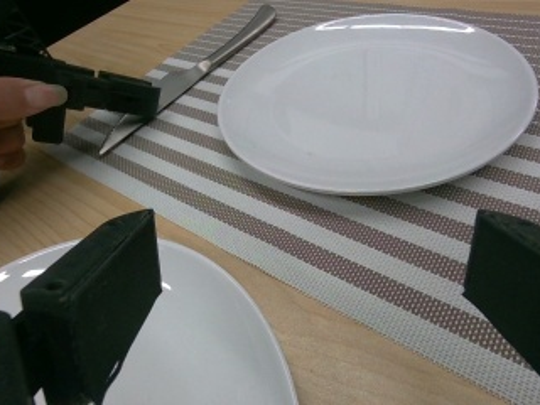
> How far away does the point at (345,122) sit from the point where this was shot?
0.242 m
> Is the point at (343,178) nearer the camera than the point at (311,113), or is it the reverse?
The point at (343,178)
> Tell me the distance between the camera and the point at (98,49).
0.419 m
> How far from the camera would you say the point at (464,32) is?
0.261 m
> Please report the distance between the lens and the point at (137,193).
0.244 m
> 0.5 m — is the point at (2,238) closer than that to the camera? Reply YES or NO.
YES
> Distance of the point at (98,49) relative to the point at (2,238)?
0.266 m
